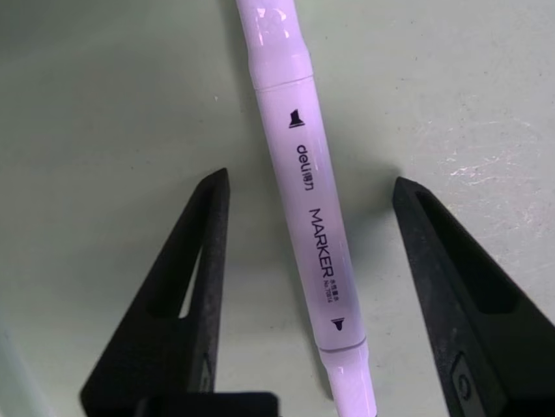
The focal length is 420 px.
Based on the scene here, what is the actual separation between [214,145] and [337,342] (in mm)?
69

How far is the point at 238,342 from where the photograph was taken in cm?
14.5

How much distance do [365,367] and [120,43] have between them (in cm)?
12.0

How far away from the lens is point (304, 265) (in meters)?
0.121

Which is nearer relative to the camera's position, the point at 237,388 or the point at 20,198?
the point at 20,198

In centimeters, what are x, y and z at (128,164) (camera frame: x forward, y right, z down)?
(12.4, -4.4, -1.3)

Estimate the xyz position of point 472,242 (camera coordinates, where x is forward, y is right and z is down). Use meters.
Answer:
(0.102, 0.048, 0.008)

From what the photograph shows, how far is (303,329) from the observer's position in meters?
0.144

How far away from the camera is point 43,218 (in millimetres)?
129

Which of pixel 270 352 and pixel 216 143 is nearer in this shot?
pixel 216 143

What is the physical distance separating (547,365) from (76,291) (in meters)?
0.130

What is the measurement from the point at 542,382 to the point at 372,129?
0.249 ft

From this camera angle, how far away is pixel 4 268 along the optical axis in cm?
13.4

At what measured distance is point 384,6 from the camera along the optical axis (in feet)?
0.366

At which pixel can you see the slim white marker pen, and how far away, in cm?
[309,227], 11.5 cm

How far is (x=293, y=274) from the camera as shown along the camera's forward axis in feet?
0.450

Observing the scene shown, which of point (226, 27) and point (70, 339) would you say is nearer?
point (226, 27)

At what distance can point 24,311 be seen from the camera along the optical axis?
0.458 feet
